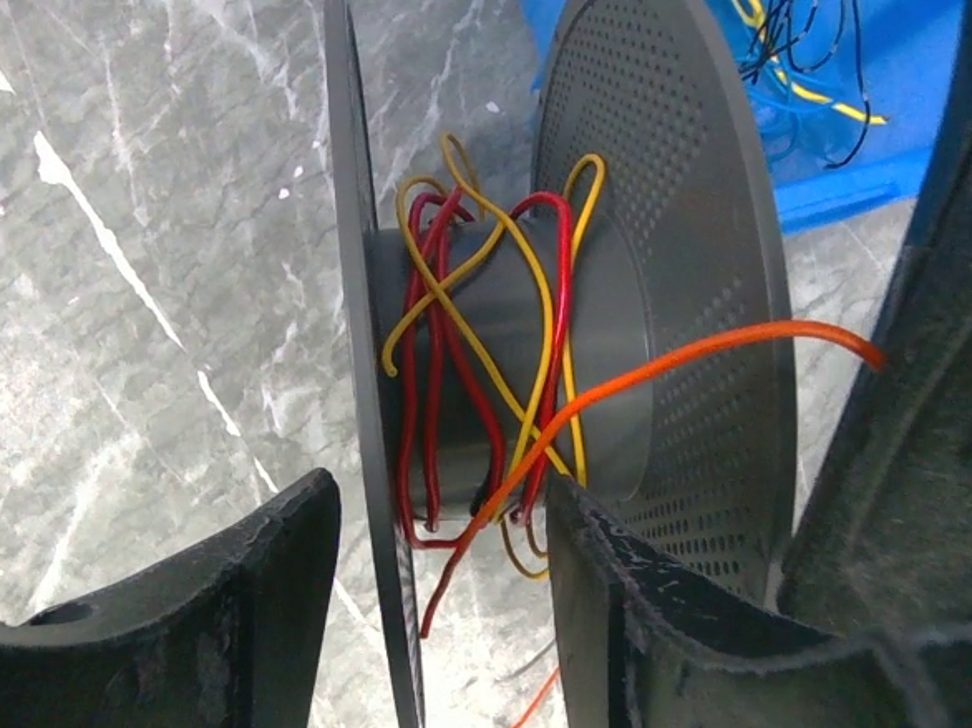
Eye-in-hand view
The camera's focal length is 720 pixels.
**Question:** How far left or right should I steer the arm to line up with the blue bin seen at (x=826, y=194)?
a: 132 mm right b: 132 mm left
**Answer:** a: 132 mm right

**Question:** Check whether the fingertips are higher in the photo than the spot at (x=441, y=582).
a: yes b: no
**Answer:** a: yes

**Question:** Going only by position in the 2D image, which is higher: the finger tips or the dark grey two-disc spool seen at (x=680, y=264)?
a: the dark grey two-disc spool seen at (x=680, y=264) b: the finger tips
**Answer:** a: the dark grey two-disc spool seen at (x=680, y=264)

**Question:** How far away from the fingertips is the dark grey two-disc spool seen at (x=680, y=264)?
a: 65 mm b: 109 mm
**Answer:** a: 65 mm

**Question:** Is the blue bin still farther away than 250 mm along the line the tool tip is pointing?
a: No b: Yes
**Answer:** a: No

